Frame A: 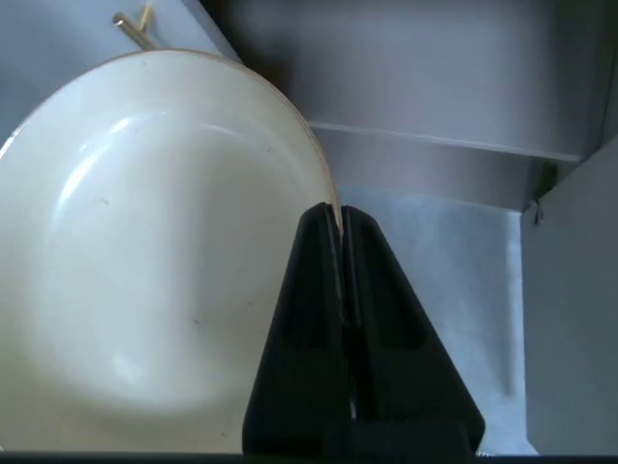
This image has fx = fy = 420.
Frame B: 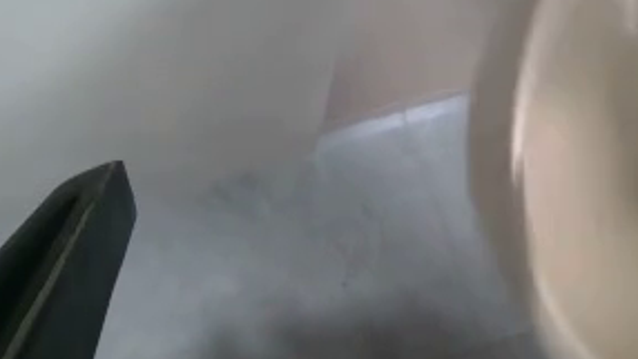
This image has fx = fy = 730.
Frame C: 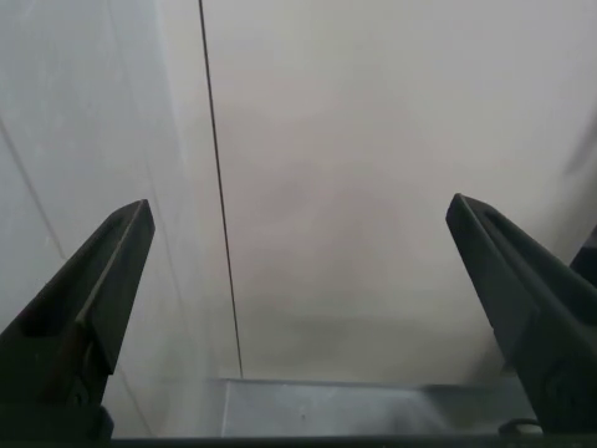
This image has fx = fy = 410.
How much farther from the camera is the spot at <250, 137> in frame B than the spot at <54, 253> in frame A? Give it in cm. 40.5 cm.
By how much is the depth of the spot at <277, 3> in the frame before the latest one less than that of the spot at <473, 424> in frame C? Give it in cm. 35.6 cm.
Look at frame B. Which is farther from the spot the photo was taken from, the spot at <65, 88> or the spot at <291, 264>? The spot at <291, 264>.
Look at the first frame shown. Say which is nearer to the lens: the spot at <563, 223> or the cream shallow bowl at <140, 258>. The cream shallow bowl at <140, 258>.
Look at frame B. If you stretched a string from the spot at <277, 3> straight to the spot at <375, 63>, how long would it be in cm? Roughly 31.0 cm.
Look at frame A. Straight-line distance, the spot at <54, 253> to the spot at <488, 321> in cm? Roughly 86.2 cm.
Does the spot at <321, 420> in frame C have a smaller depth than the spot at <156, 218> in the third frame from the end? Nope.
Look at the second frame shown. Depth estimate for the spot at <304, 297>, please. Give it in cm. Roughly 74.2 cm.
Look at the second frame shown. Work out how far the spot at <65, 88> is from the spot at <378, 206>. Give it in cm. Roughly 44.0 cm.
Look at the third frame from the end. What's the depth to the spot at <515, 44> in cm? Roughly 48.8 cm.
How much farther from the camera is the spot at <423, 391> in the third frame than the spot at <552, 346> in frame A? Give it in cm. 20.8 cm.
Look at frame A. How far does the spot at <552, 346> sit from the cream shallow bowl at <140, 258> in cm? Roughly 57.2 cm.
